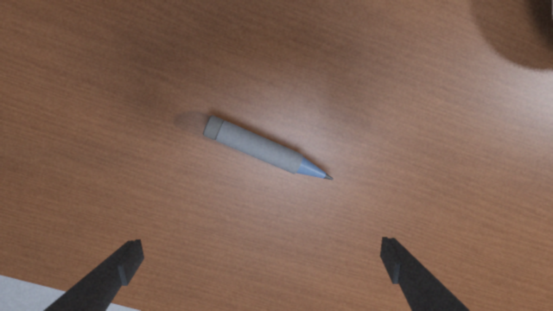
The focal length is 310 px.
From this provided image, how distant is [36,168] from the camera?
21.8 centimetres

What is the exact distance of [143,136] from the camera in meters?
0.209

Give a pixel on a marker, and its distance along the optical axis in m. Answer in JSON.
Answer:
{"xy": [261, 148], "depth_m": 0.197}

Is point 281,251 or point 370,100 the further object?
point 281,251

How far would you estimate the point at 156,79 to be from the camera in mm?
195

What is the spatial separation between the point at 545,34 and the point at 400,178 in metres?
0.119

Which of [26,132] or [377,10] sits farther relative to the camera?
[26,132]

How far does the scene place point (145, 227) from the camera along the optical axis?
0.236 meters

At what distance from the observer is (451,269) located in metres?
0.249

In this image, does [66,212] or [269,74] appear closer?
[269,74]

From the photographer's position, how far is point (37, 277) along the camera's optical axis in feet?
0.833

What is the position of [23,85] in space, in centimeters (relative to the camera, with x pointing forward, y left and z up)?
(19.7, 16.0, 4.4)

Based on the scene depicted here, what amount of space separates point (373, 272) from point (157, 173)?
18.4 cm

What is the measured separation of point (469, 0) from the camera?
0.585ft

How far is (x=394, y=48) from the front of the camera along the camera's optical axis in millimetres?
188

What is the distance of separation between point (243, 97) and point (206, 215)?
0.093 m

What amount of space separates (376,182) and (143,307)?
22.0 centimetres

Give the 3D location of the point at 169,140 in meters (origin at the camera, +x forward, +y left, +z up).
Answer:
(0.210, 0.072, 0.010)
